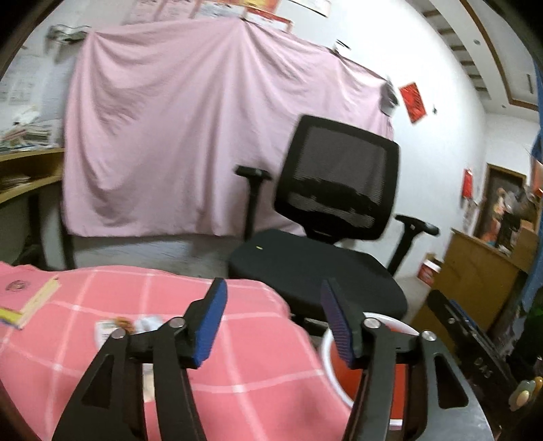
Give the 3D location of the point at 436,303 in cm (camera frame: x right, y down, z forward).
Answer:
(14.7, 6.7, 13.6)

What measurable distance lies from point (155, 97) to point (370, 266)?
1.128 meters

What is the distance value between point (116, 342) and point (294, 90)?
1.163m

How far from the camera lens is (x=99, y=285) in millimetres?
233

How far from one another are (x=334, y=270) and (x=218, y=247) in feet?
2.232

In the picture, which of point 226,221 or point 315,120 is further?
point 226,221

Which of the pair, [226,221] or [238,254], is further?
[226,221]

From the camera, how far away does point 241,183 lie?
0.964 m

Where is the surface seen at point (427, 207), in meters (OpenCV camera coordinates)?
(1.525, -0.209, 1.637)

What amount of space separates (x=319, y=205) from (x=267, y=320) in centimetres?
61.3

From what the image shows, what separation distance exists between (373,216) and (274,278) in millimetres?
513

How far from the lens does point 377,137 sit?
73.7cm

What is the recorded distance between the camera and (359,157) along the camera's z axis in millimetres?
753

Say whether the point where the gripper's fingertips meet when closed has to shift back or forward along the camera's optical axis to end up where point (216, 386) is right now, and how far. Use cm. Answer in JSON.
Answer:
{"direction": "forward", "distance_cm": 3.0}

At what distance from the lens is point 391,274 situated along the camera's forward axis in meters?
0.639

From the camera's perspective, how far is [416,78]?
1.123m

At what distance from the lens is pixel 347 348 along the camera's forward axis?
0.069 metres

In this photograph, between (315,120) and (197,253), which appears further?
(197,253)

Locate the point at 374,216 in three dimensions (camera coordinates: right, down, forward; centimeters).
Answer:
(40.0, -5.0, 75.2)

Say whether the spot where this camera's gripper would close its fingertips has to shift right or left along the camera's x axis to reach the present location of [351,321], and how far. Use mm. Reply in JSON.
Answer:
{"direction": "right", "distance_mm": 33}

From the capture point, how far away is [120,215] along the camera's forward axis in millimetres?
811

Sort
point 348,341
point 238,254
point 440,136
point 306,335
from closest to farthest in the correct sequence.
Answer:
point 348,341
point 306,335
point 238,254
point 440,136

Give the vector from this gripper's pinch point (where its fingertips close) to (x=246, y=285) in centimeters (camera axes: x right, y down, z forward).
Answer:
(-4.9, 7.3, 25.7)

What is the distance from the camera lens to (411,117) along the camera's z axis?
122.9 centimetres

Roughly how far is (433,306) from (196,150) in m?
0.960

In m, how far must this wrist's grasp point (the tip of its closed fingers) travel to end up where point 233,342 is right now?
0.148

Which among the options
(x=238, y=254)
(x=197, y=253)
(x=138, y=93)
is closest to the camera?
(x=238, y=254)
